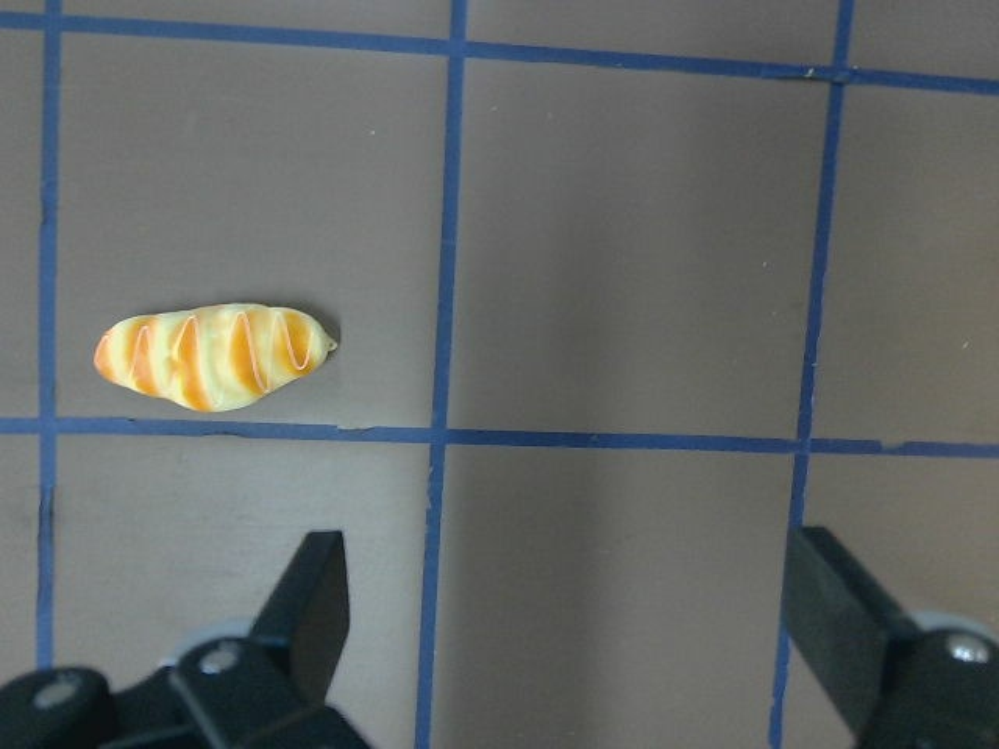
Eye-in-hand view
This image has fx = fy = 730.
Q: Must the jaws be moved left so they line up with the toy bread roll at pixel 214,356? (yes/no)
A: yes
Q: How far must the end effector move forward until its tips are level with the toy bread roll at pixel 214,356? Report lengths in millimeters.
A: 257 millimeters.
